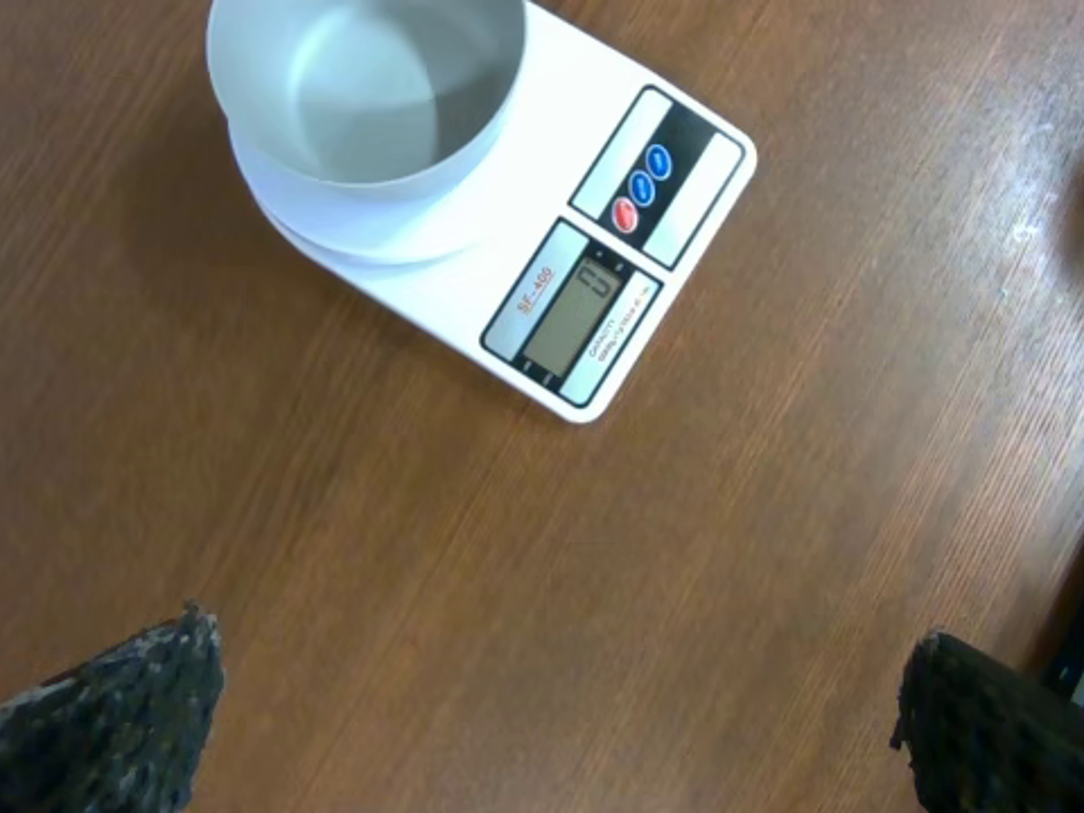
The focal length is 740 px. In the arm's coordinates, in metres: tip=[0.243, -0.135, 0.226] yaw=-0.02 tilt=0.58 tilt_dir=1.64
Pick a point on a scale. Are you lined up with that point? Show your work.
Scale: at (534, 267)
Spot straight below the gripper: (599, 550)
Gap right in the picture: about -0.029 m
Gap up in the picture: about 0.123 m
Picture right, in the arm's axes = (cos(yaw), sin(yaw)) = (cos(-0.02), sin(-0.02)) = (1.000, -0.020)
Picture up, in the arm's axes = (-sin(yaw), cos(yaw)) = (0.020, 1.000)
Move = gap right * picture right + gap up * picture up = -0.029 * (1.000, -0.020) + 0.123 * (0.020, 1.000) = (-0.027, 0.124) m
New position = tip + move = (0.243, -0.135) + (-0.027, 0.124) = (0.216, -0.011) m
Length of the move = sqrt((-0.027)^2 + 0.124^2) = 0.127 m
Lined up (within 0.02 m)? 0.127 >= 0.02, so no
